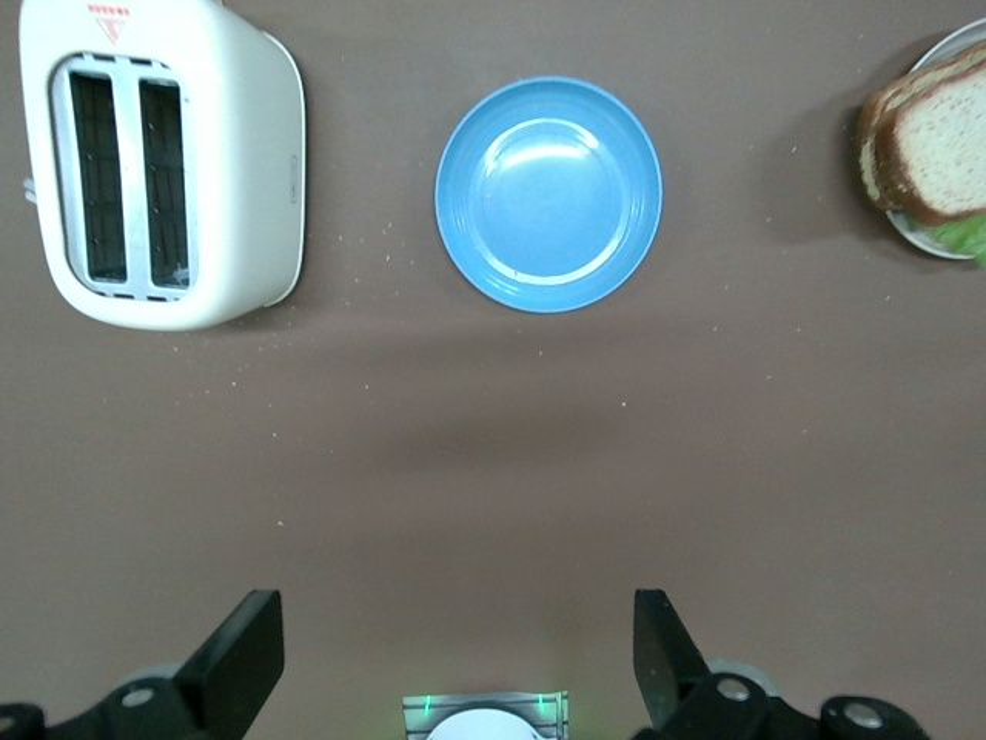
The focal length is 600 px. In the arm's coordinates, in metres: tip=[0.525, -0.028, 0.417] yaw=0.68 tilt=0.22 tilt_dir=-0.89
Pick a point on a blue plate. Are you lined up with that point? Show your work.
Blue plate: at (549, 191)
Spot straight below the gripper: (486, 305)
Error right in the picture ≈ 0.059 m
Error up in the picture ≈ 0.102 m
Picture right, in the arm's axes = (cos(yaw), sin(yaw)) = (cos(0.68), sin(0.68)) = (0.778, 0.629)
Picture up, in the arm's axes = (-sin(yaw), cos(yaw)) = (-0.629, 0.778)
Move = error right × picture right + error up × picture up = 0.059 × (0.778, 0.629) + 0.102 × (-0.629, 0.778) = (-0.018, 0.116) m
Target = tip + move = (0.525, -0.028) + (-0.018, 0.116) = (0.507, 0.088) m
Length of the move = √((-0.018)² + 0.116²) = 0.117 m
Lined up (within 0.02 m)? 0.117 ≥ 0.02, so no
